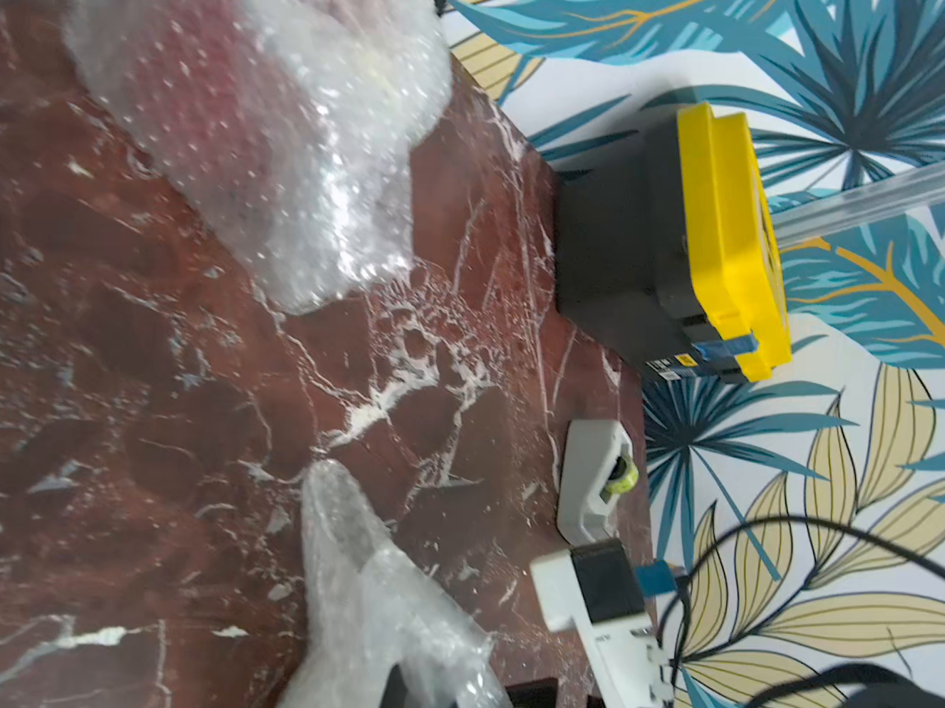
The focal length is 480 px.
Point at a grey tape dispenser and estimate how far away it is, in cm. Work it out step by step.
Location: (593, 479)
Opposite edges: (560, 479), (633, 487)
Size in pixels = sqrt((633 - 560)^2 + (487 - 479)^2) = 73 px
True size: about 7.0 cm
Distance from the camera = focal length * true size / size in pixels = 480 * 7.0 / 73 = 46.0 cm
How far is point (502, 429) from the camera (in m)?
0.406
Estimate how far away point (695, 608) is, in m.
0.689
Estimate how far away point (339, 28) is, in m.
0.158
